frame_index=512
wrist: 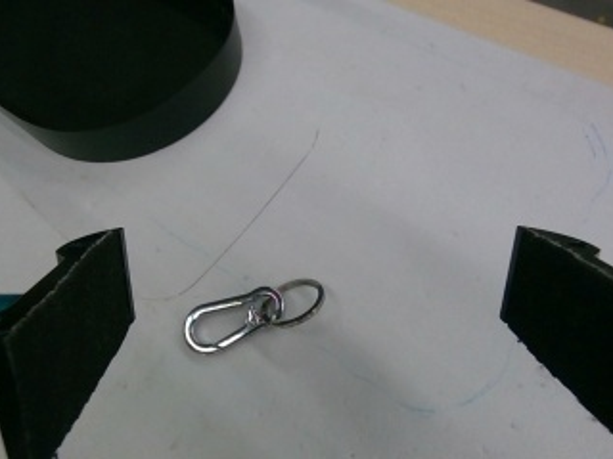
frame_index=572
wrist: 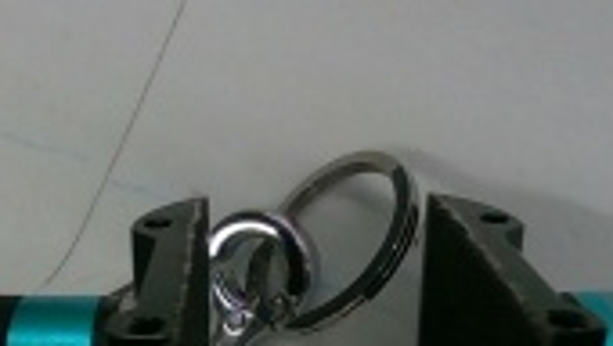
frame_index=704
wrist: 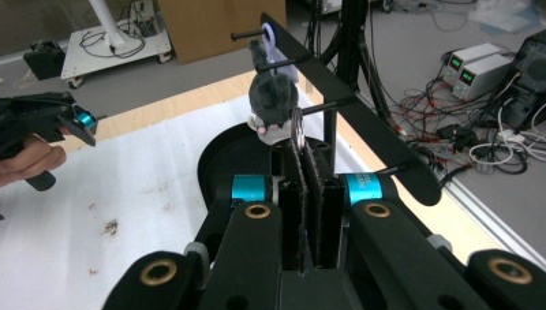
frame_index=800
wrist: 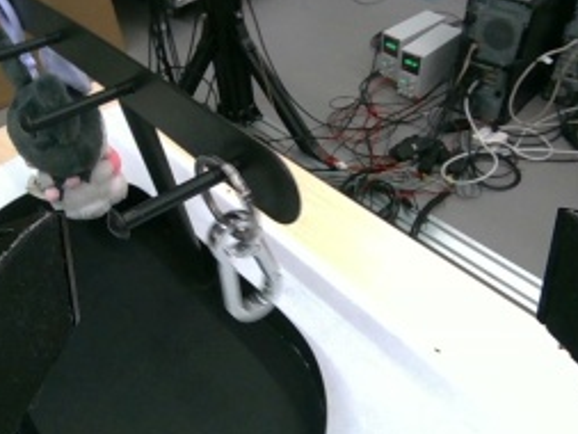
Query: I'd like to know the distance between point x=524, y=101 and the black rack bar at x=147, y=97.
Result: About 152.0 centimetres.
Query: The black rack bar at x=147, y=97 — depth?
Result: About 17.5 centimetres.
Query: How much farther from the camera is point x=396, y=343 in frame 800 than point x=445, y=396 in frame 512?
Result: 12.8 centimetres.
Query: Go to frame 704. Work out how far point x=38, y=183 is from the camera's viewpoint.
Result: About 33.8 centimetres.
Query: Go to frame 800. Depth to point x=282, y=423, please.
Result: About 27.5 centimetres.
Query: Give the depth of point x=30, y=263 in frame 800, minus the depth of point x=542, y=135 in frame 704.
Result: -115.2 centimetres.
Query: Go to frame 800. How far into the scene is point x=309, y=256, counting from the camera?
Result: About 35.7 centimetres.
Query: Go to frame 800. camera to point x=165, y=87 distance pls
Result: About 16.1 centimetres.
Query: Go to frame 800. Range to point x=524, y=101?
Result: About 147.6 centimetres.
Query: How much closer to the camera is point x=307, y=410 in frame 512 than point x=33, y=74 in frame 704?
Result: 182.1 centimetres.
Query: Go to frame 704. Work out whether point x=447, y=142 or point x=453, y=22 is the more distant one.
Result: Point x=453, y=22.
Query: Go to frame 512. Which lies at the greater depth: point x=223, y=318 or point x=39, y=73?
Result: Point x=39, y=73.
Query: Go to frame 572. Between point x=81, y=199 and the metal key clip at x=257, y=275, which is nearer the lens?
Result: The metal key clip at x=257, y=275.
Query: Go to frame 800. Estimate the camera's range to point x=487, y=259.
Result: About 115.6 centimetres.
